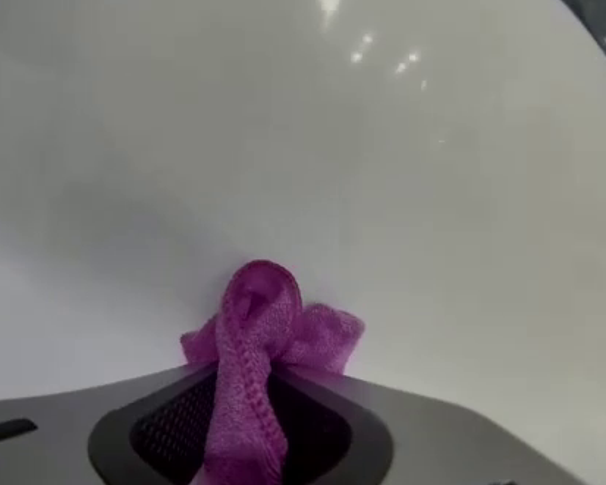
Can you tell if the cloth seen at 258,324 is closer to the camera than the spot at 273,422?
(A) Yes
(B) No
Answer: (B)
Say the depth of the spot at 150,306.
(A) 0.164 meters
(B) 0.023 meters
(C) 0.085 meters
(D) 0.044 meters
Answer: (C)
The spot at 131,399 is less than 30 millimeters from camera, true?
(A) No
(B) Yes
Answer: (A)
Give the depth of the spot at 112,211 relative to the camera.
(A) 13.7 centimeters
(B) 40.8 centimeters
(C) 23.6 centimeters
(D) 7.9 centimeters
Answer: (D)
